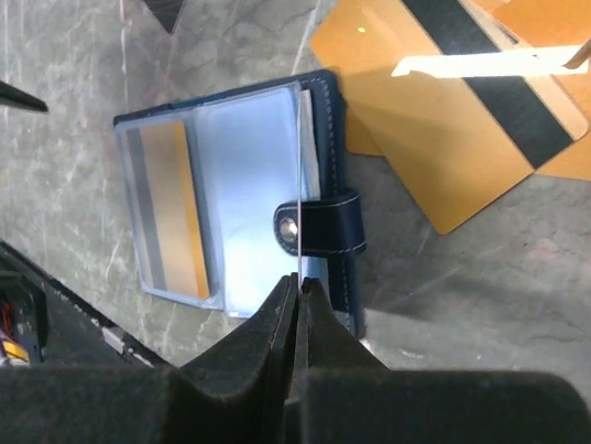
Query: Next: depth of the spot at pixel (143, 278) minus depth of the spot at pixel (544, 219).
A. 5.8 centimetres
B. 14.0 centimetres
C. 9.0 centimetres
D. 21.7 centimetres
Result: B. 14.0 centimetres
Query: Estimate depth: the spot at pixel (127, 335).
A. 93.1 centimetres
B. 65.9 centimetres
C. 46.7 centimetres
D. 33.1 centimetres
Result: D. 33.1 centimetres
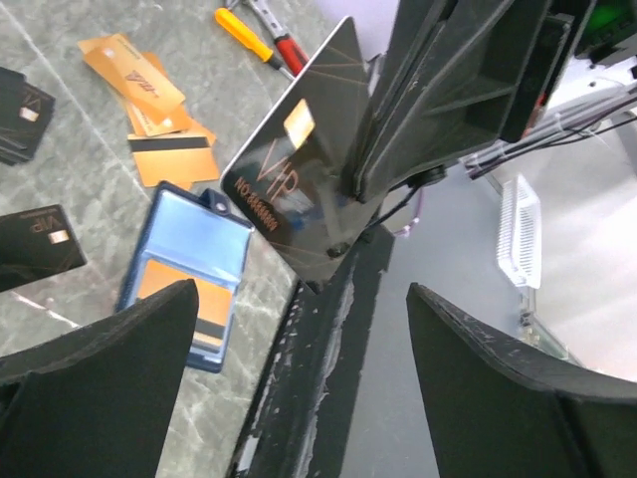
Query: Next: depth of the spot at pixel (355, 447) minus depth of the spot at pixel (44, 119).
A. 11.7 centimetres
B. 16.7 centimetres
Result: A. 11.7 centimetres
Query: Estimate depth: the spot at pixel (551, 257).
A. 134.1 centimetres
B. 261.9 centimetres
C. 68.7 centimetres
Result: A. 134.1 centimetres
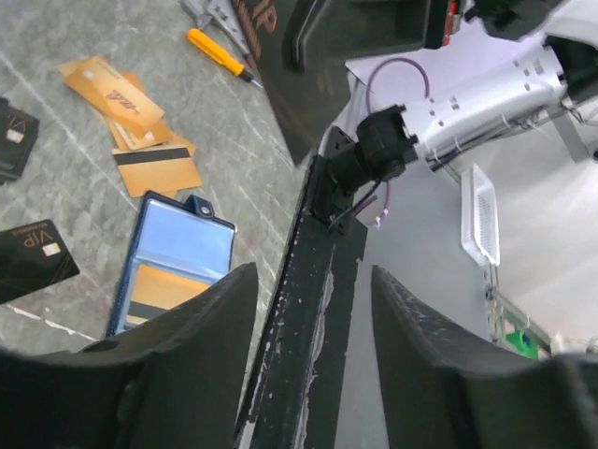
Query: Next: depth of the spot at pixel (506, 153) minus depth of the spot at pixel (362, 277).
A. 51.0 centimetres
B. 87.2 centimetres
Result: A. 51.0 centimetres
Query: Estimate depth: the spot at pixel (581, 50).
A. 20.5 centimetres
B. 44.1 centimetres
Result: B. 44.1 centimetres
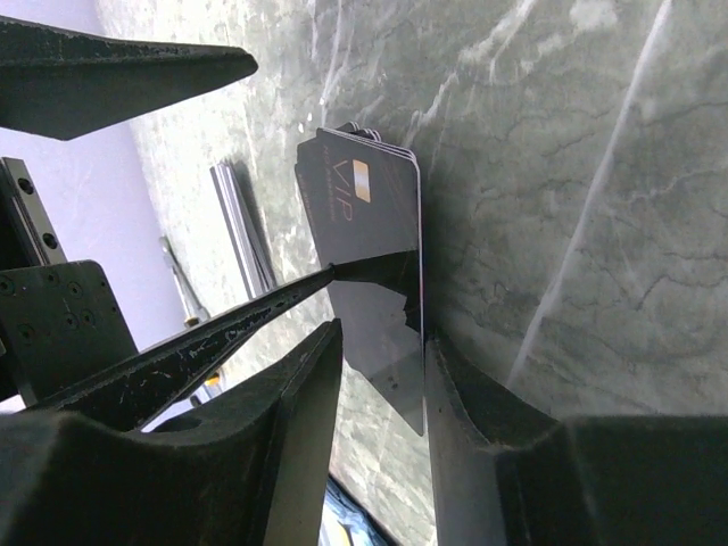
Query: Next: depth of the spot at pixel (203, 231) minus depth of the spot at pixel (692, 30).
A. 37.2 centimetres
B. 81.5 centimetres
C. 178.5 centimetres
D. 390.9 centimetres
Result: A. 37.2 centimetres
Query: Estimate depth: the spot at pixel (274, 39).
A. 19.2 centimetres
B. 9.0 centimetres
Result: A. 19.2 centimetres
